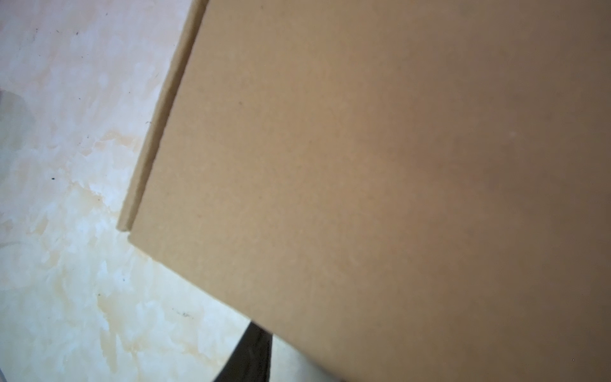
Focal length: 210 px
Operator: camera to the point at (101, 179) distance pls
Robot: 17.5 cm
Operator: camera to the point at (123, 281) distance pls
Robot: 15.0 cm
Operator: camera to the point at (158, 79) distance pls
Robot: 16.8 cm
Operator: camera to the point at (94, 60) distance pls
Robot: 20.4 cm
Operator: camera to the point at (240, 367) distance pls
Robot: 6.0 cm
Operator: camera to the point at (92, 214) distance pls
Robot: 17.2 cm
